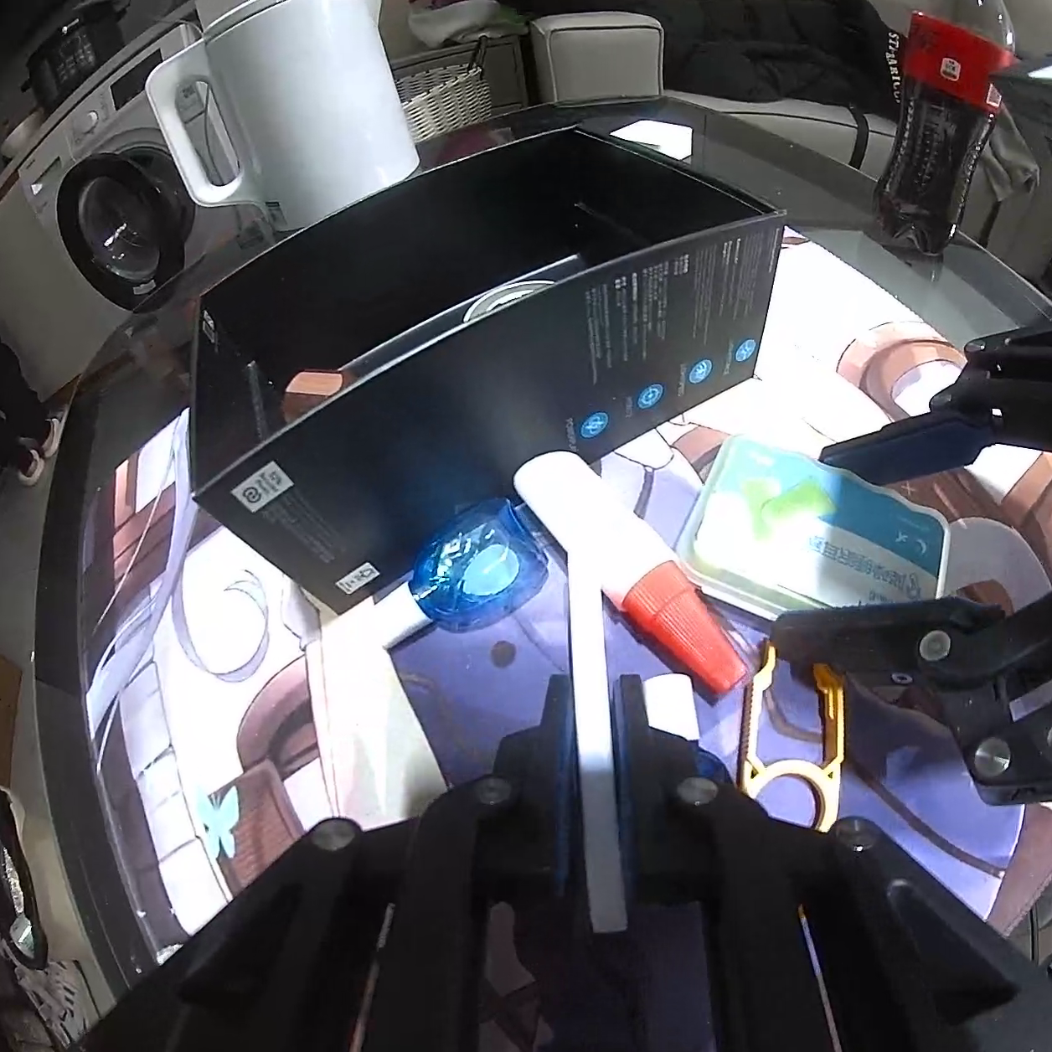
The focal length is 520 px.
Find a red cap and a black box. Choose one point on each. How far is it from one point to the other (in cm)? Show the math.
Red cap: pixel (667, 610), depth ≈ 12.9 cm
Black box: pixel (662, 262), depth ≈ 11.5 cm
Offset in the image plane ≈ 8.8 cm
Depth offset = 12.9 - 11.5 = 1.4 cm
Total distance = sqrt(offset in the image plane^2 + depth offset^2) = sqrt(8.8^2 + 1.4^2) = 8.9 cm
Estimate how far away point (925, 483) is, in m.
0.161
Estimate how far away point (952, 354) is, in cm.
19.2
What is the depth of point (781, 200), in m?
0.264
